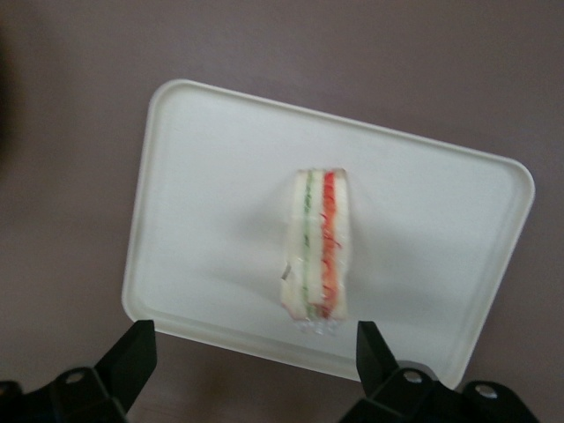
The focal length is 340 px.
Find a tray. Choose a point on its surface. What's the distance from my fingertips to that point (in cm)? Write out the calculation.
Where the fingertips would meet: pixel (259, 325), depth ≈ 16.3 cm
Tray: pixel (204, 142), depth ≈ 34.1 cm
Forward = object depth - fingertip depth = 34.1 - 16.3 = 17.8 cm
Right of the fingertips ≈ -6.8 cm
Down from the fingertips ≈ -12.6 cm
Distance = √(forward² + right² + down²) = √(17.8² + (-6.8)² + (-12.6)²) = 22.8 cm
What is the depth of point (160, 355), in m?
0.393
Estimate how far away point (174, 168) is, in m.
0.348
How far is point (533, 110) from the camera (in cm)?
31.7
